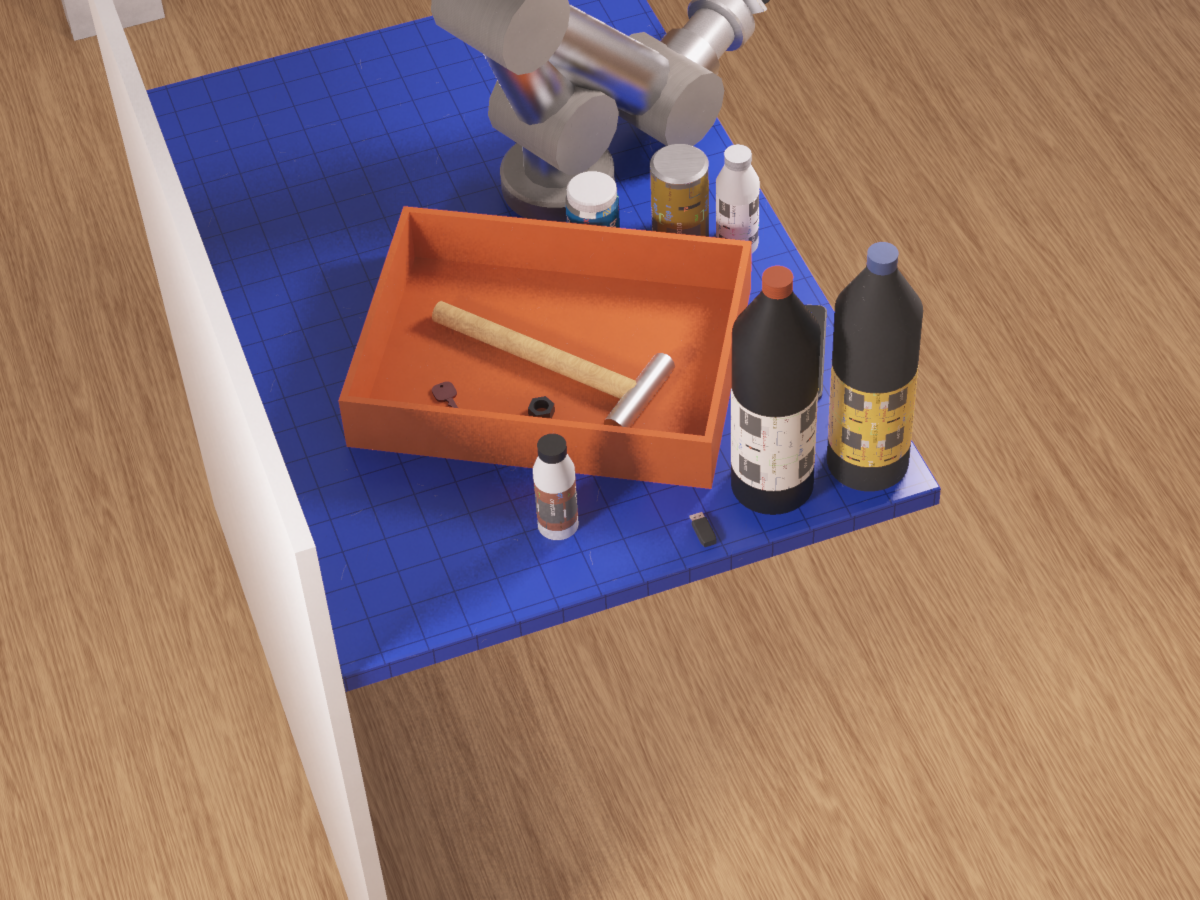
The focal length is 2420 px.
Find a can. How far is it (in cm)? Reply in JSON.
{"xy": [680, 190], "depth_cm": 271.4}
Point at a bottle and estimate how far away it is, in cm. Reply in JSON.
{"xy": [737, 197], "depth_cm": 272.2}
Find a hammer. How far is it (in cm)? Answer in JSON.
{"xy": [566, 363], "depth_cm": 266.1}
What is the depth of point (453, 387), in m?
2.67
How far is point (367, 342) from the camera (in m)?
2.63
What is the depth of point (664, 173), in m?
2.71
